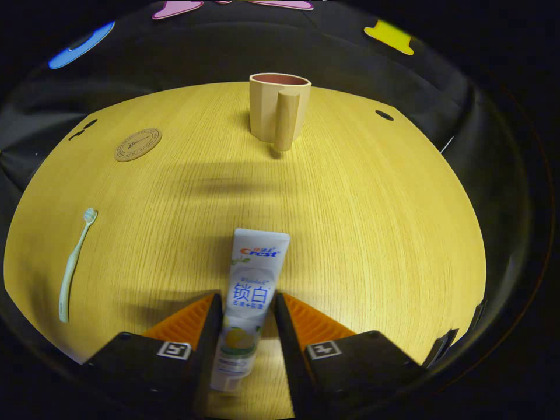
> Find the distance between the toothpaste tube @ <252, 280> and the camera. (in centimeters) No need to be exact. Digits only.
12
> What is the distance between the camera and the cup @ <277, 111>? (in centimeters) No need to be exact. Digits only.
17
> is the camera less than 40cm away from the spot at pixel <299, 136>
yes
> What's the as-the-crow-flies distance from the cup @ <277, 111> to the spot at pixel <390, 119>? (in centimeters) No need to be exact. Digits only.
41
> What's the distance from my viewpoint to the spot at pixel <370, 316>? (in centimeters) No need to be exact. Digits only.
14
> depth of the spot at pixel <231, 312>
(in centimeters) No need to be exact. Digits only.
11
